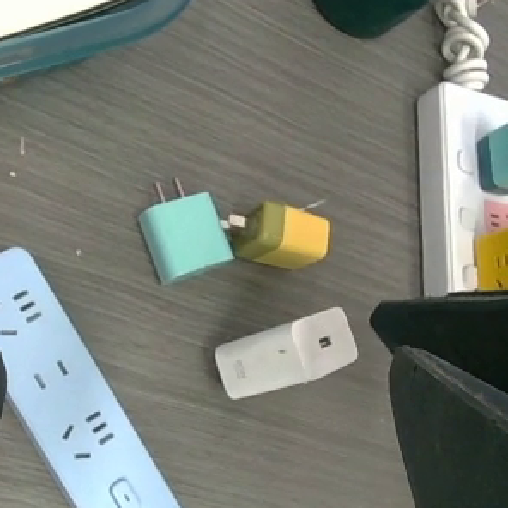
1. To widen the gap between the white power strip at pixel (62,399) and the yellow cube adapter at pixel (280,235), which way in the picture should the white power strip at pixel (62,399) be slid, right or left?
left
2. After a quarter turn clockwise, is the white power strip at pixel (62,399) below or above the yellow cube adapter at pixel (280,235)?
above
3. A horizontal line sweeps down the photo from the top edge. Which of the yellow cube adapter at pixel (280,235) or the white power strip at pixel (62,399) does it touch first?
the yellow cube adapter
